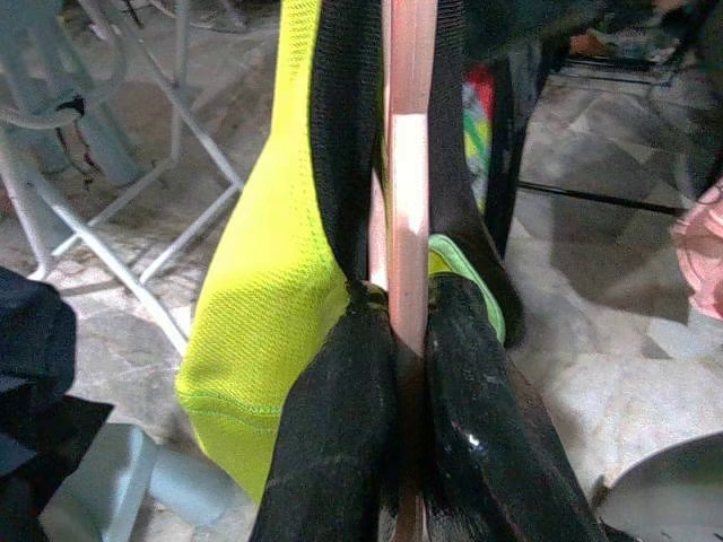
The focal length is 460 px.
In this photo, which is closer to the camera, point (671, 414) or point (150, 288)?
point (671, 414)

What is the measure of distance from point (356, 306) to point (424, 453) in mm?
26

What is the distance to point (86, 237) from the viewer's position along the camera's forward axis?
0.81 m

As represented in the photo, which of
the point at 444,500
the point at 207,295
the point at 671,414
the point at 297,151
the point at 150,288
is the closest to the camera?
the point at 444,500

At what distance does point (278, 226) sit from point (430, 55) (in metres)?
0.05

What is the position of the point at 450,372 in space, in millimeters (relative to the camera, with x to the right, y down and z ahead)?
(12, 14, 64)

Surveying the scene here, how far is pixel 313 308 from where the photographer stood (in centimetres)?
10.9

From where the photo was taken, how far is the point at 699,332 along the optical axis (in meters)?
0.94

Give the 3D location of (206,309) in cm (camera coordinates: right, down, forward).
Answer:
(-4.1, 1.1, 11.9)

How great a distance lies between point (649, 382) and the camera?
34.28 inches

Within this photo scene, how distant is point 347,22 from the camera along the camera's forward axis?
91 mm

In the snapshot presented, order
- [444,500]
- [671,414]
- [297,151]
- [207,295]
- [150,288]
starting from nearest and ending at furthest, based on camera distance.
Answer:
[444,500] < [297,151] < [207,295] < [671,414] < [150,288]

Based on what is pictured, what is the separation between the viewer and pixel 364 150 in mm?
103

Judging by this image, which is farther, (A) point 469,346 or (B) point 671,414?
(B) point 671,414

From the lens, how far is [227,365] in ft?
0.38

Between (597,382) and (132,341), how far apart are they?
93.4 centimetres

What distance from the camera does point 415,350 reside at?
0.07 meters

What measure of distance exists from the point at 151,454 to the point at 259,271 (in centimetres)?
54.8

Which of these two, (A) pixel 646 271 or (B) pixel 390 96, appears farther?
(A) pixel 646 271

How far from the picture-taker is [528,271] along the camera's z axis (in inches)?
41.40

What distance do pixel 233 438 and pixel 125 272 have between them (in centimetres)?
83.6

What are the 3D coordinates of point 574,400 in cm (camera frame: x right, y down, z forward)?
(39.4, 24.7, 86.0)

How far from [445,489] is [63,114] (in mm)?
945
